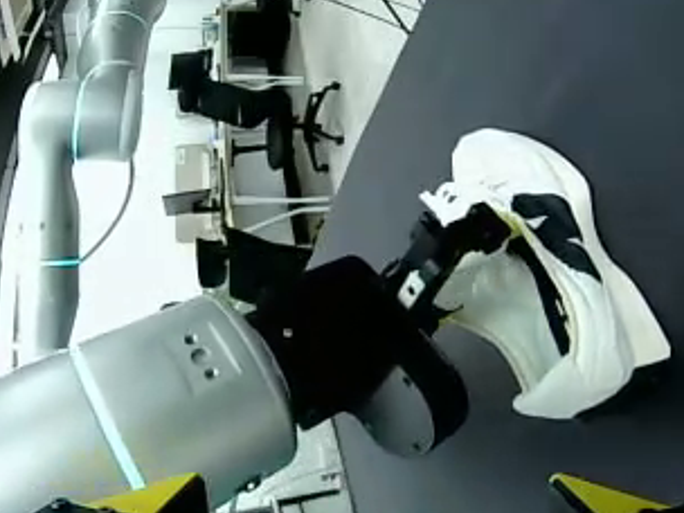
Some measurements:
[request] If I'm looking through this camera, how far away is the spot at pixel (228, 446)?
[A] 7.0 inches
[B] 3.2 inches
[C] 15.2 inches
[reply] A
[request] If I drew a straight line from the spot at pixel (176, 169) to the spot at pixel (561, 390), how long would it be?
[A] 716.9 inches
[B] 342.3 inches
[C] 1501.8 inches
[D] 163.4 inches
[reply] D
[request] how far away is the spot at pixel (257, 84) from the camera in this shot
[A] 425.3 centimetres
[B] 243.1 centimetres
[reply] A
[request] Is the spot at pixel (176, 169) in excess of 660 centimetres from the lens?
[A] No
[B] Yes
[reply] A
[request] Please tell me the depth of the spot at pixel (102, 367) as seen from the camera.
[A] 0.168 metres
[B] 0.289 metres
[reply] A
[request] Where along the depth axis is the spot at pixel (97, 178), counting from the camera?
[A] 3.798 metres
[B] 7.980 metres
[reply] A
